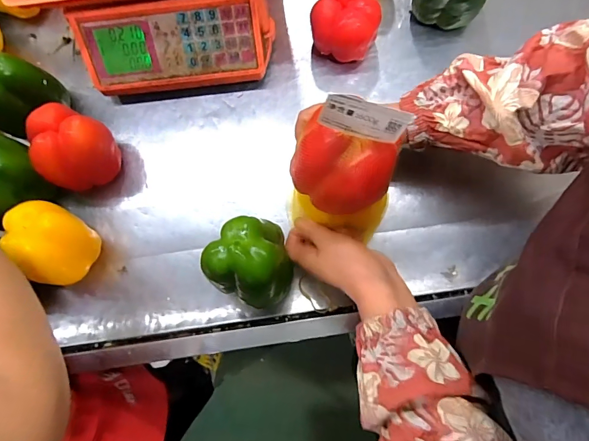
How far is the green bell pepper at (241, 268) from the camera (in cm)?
36.9
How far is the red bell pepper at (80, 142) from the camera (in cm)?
43.6
